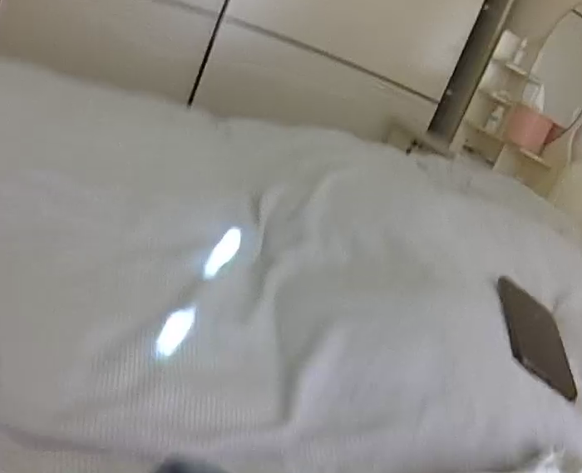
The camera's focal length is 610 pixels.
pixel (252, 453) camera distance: 0.32 m
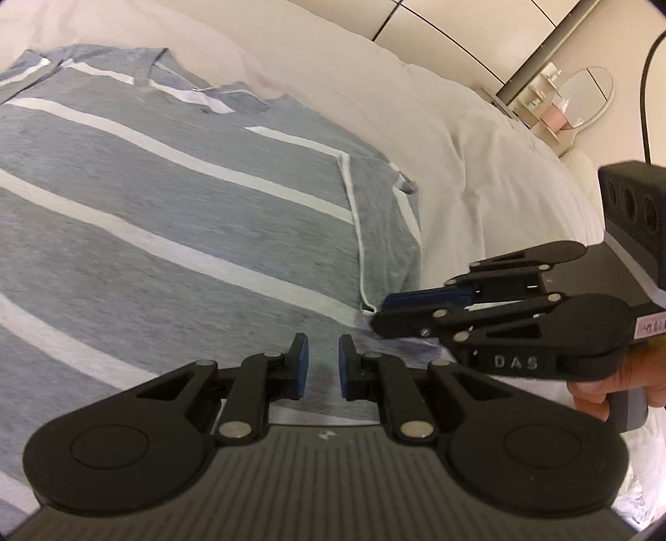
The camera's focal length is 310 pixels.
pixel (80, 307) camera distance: 0.12 m
